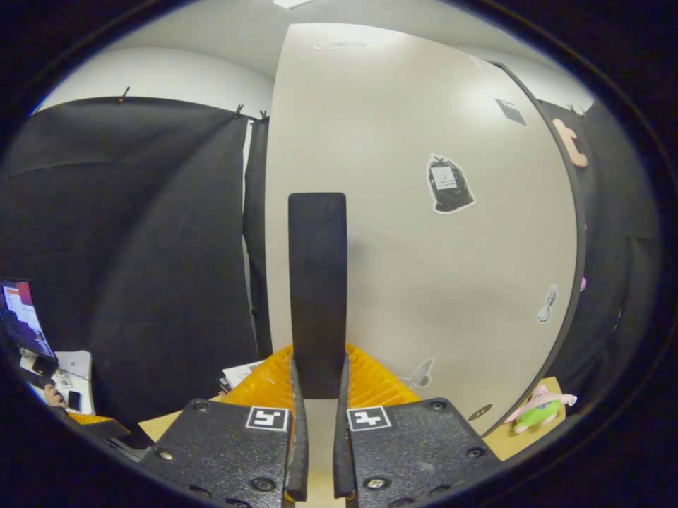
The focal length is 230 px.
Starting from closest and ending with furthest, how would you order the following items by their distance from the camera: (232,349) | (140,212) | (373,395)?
(373,395), (140,212), (232,349)

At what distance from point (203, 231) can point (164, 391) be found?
2.665 ft

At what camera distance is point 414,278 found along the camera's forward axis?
0.431 feet

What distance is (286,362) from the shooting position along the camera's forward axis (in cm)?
11.1

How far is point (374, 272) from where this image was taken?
0.138 meters

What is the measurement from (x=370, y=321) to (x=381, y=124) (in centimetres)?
15.4

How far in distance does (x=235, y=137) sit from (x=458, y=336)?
121.0cm

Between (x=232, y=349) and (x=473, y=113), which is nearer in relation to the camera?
(x=473, y=113)

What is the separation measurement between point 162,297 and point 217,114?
1.052m

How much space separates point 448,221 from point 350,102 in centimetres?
12.6

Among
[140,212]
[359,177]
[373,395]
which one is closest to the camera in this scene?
[373,395]

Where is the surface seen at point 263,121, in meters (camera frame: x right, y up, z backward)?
(-0.397, 0.841, -1.003)

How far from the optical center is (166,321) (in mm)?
682

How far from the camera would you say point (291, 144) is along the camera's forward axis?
0.153 m

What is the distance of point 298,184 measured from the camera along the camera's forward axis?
0.498 feet

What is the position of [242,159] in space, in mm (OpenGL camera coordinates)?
(-454, 527, -939)

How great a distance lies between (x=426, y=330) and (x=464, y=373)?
0.165 feet

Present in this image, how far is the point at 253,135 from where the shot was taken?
1002 mm

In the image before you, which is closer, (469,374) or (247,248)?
(469,374)

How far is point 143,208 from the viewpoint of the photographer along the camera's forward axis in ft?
2.101

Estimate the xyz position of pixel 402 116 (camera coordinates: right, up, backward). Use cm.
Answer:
(4.9, 11.2, -13.1)

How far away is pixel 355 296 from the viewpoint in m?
0.142

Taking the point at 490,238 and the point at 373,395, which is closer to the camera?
the point at 373,395
